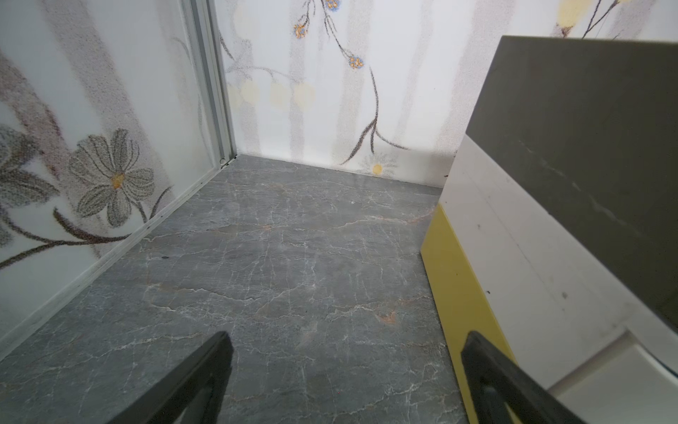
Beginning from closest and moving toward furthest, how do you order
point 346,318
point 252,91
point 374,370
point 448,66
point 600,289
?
point 600,289 → point 374,370 → point 346,318 → point 448,66 → point 252,91

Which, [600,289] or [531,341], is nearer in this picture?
[600,289]

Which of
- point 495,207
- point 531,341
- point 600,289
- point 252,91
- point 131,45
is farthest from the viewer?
point 252,91

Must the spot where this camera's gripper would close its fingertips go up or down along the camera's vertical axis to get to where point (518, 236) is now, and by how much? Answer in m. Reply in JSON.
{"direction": "up", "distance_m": 0.035}

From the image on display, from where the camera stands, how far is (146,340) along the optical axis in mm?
187

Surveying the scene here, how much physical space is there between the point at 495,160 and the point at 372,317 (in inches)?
6.37

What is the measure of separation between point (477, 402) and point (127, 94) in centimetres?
41.7

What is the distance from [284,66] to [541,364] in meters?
0.462

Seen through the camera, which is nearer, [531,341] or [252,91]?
[531,341]

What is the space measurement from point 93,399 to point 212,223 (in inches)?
6.95

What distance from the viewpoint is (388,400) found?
17.4 centimetres

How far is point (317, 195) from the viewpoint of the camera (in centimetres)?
37.6

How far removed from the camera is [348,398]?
17.3cm

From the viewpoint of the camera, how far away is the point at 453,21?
35.7 centimetres

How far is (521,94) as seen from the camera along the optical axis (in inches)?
5.98

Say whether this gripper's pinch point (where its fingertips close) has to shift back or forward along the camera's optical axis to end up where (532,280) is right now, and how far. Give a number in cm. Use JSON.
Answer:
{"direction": "forward", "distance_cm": 3.4}

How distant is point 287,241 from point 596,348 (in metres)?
0.257

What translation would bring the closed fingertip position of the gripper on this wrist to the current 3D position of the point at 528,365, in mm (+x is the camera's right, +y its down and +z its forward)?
(97, 26, 29)

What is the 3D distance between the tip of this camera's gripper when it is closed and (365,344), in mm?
124

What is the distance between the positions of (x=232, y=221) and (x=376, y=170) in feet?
0.958

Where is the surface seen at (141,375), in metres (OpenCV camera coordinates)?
(-0.146, 0.111, 0.170)

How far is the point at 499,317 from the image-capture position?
15.1 cm

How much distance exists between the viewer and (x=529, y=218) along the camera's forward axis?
135 millimetres

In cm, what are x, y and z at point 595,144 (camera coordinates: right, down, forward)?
(10.9, -2.6, 10.2)

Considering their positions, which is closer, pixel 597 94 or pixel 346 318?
pixel 597 94

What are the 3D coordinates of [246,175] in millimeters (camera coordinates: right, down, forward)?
(-165, -54, 401)

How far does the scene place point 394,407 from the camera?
171 mm
